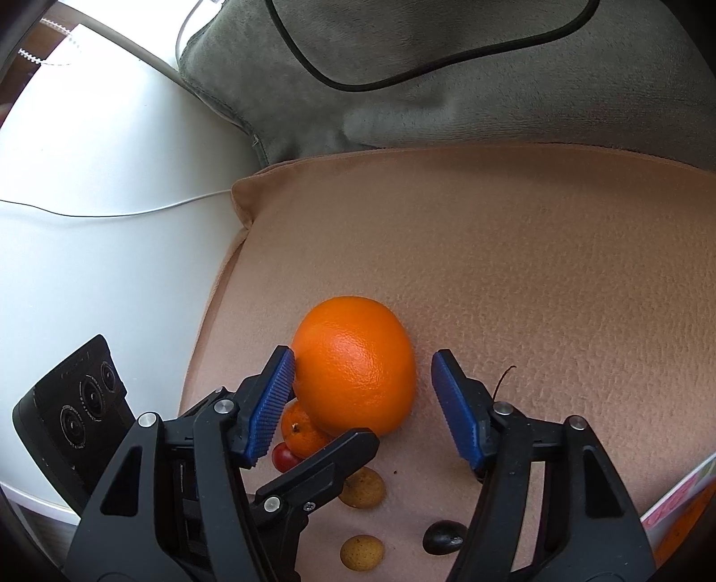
Looking at the small mandarin at (300,430) and the big orange at (355,363), the camera sits closer to the big orange.
The range from the camera to the point at (388,305) is 17 cm.
Taking depth into account, the big orange at (355,363) and the small mandarin at (300,430) are 7 cm apart.
The point at (291,303) lies at a distance from the point at (585,395) of about 21 cm.
The camera is separated from the point at (291,303) by 22 cm.
The distance between the lens and the point at (391,284) is 18 cm.
